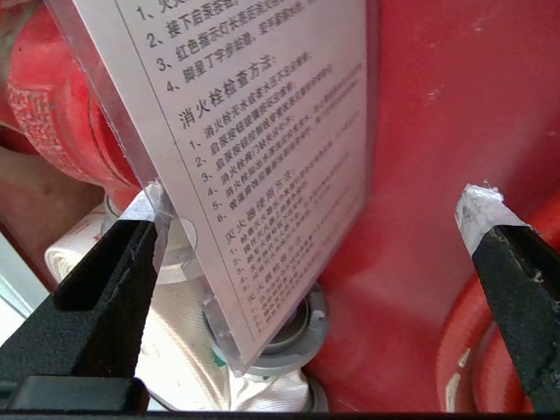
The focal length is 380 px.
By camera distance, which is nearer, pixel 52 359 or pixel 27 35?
pixel 52 359

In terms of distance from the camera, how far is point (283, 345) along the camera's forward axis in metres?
0.295

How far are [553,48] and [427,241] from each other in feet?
0.423

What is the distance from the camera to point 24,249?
1.150 ft

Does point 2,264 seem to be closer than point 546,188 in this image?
No

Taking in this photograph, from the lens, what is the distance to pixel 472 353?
0.637 ft

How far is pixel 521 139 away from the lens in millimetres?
175

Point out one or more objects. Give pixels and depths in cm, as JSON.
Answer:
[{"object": "grey metal coupling", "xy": [290, 338], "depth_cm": 29.7}]

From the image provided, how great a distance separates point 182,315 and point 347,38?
237 millimetres

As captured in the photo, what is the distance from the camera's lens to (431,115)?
0.192 m

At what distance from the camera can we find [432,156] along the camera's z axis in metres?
0.206

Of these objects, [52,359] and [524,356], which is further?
[524,356]

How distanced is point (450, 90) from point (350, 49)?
5.4 cm

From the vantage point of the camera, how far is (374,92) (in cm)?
19.9

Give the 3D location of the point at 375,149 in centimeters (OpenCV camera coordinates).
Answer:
(5.7, -3.6, 22.3)

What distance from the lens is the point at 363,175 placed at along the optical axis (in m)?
0.223

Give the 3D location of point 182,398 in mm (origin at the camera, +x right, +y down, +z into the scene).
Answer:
(-103, 200, 400)

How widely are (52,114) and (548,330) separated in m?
0.194
